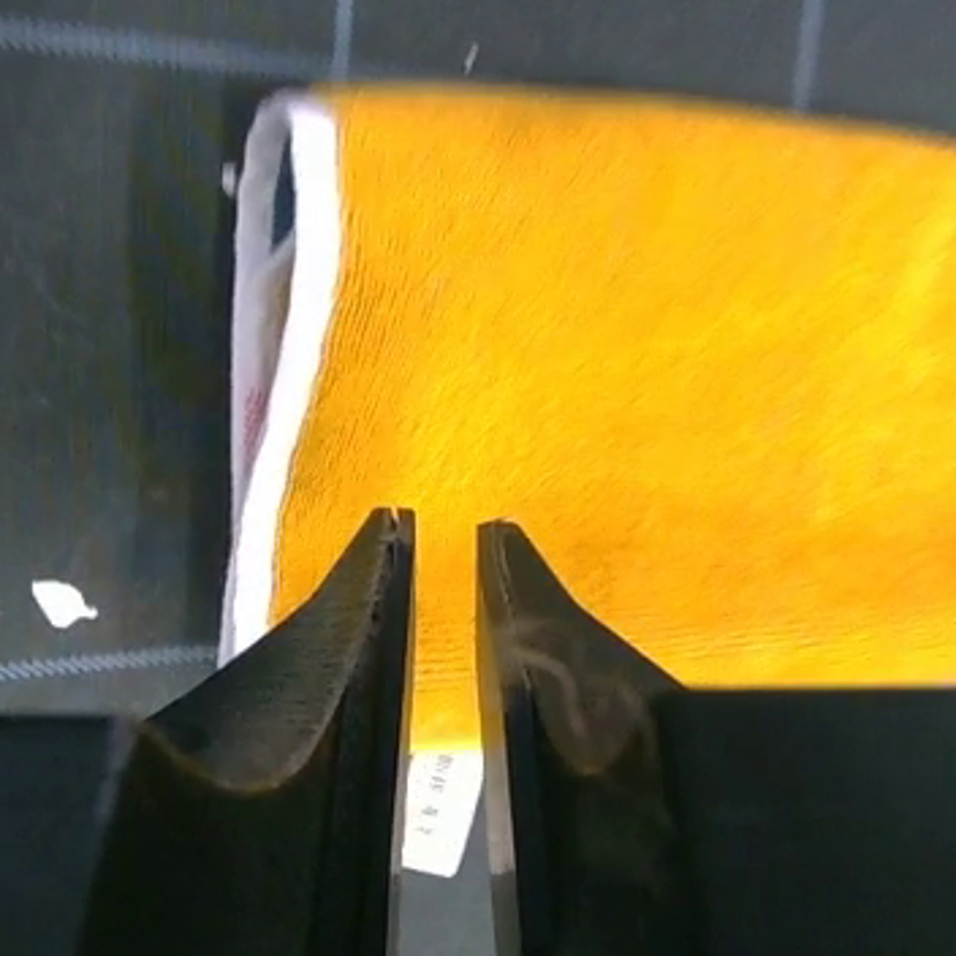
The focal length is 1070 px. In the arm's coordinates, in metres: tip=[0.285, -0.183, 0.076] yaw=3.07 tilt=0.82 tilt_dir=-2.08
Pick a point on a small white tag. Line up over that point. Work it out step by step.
Small white tag: at (438, 810)
Going straight down, the gripper lands at: (346, 483)
Gap right in the picture ≈ 0.021 m
Gap up in the picture ≈ -0.073 m
Picture right, in the arm's axes = (cos(yaw), sin(yaw)) = (cos(3.07), sin(3.07)) = (-0.997, 0.072)
Picture up, in the arm's axes = (-sin(yaw), cos(yaw)) = (-0.072, -0.997)
Move = gap right × picture right + gap up × picture up = 0.021 × (-0.997, 0.072) + (-0.073) × (-0.072, -0.997) = (-0.016, 0.074) m
Goal = tip + move = (0.285, -0.183) + (-0.016, 0.074) = (0.269, -0.109) m
Length of the move = √((-0.016)² + 0.074²) = 0.076 m
Lined up to begin with (within 0.02 m)? 0.076 ≥ 0.02, so no
